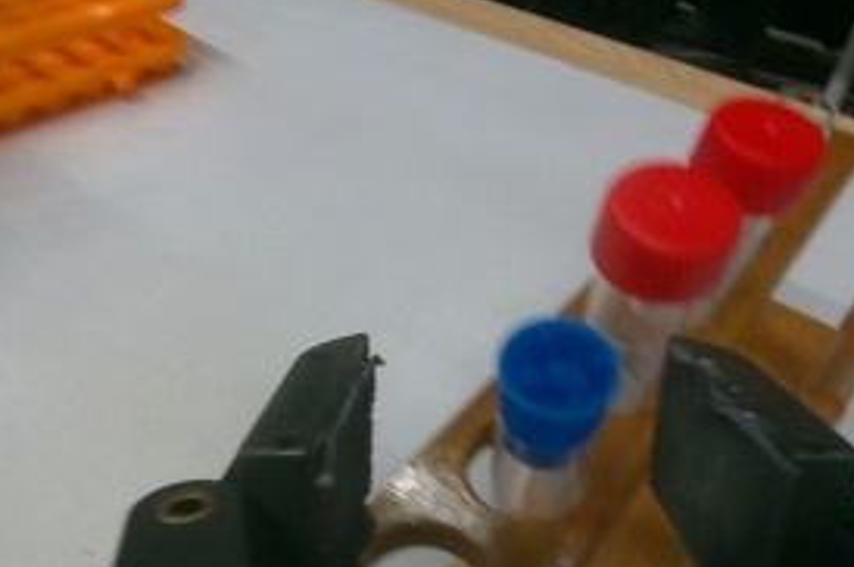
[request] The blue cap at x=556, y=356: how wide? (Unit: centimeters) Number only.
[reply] 1.5
